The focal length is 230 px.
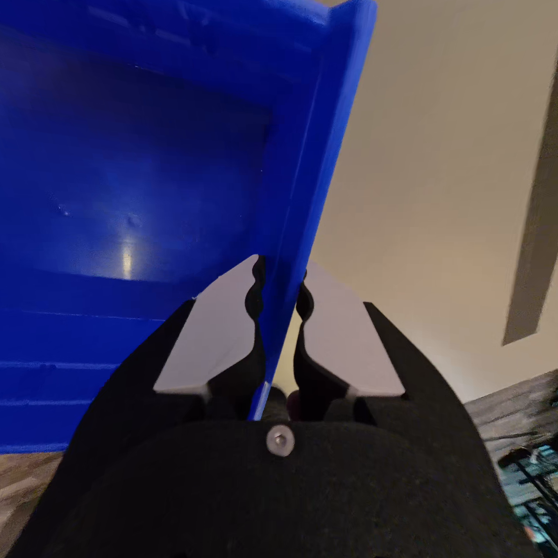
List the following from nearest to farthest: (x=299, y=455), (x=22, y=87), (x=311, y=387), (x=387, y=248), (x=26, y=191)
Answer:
(x=299, y=455) < (x=311, y=387) < (x=22, y=87) < (x=26, y=191) < (x=387, y=248)

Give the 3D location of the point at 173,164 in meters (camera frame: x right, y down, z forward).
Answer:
(-0.069, -0.075, 0.153)

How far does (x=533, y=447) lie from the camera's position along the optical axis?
257.7cm

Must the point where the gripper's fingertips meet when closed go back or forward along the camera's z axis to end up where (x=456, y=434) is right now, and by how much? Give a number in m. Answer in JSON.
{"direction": "back", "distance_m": 0.088}

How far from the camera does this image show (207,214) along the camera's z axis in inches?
6.72

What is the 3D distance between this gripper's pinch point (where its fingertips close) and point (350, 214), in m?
0.09

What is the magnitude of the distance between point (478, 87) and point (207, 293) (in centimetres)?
23.1

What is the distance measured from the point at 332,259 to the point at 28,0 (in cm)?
21.5

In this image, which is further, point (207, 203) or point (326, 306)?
point (207, 203)

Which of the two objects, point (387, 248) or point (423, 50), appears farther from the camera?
point (387, 248)

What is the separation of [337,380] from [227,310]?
1.77 inches

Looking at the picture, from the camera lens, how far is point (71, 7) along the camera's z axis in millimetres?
93

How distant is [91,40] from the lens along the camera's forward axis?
11.1 cm

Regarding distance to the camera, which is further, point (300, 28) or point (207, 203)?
point (207, 203)

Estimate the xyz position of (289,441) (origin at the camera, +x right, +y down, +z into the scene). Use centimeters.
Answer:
(0.2, 3.5, 5.0)

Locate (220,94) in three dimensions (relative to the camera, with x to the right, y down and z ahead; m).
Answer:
(-0.035, -0.110, 0.139)

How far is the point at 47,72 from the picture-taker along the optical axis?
4.82 inches

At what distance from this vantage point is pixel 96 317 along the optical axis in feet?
0.64

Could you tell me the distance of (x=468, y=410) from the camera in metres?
1.96

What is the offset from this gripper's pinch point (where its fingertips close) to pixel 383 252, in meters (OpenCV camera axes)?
(0.098, -0.015, 0.078)

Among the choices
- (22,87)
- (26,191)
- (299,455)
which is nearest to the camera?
(299,455)

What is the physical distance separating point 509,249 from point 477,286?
0.152ft

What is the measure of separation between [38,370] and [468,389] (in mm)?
512

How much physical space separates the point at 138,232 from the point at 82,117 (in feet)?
0.23

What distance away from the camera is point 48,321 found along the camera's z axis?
181 mm

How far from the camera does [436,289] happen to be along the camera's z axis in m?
0.25

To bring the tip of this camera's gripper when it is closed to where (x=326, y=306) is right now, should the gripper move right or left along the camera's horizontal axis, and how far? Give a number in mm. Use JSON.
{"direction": "right", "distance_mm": 17}
